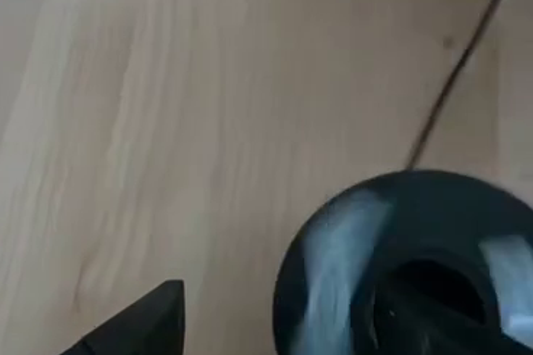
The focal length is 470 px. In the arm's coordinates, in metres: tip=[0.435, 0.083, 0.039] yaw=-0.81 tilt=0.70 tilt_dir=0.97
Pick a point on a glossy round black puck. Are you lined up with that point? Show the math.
Glossy round black puck: pixel (435, 206)
Going straight down, the gripper lands at: (281, 303)
Offset right in the image ≈ 0.036 m
Offset up in the image ≈ 0.021 m
Image right, in the arm's axes = (cos(yaw), sin(yaw)) = (cos(-0.81), sin(-0.81)) = (0.689, -0.724)
Image up, in the arm's axes = (-sin(yaw), cos(yaw)) = (0.724, 0.689)
Move = offset right × image right + offset up × image up = 0.036 × (0.689, -0.724) + 0.021 × (0.724, 0.689) = (0.040, -0.012) m
New position = tip + move = (0.435, 0.083) + (0.040, -0.012) = (0.475, 0.071) m
Length of the move = √(0.040² + (-0.012)²) = 0.042 m
Lined up (within 0.02 m)? 0.042 ≥ 0.02, so no
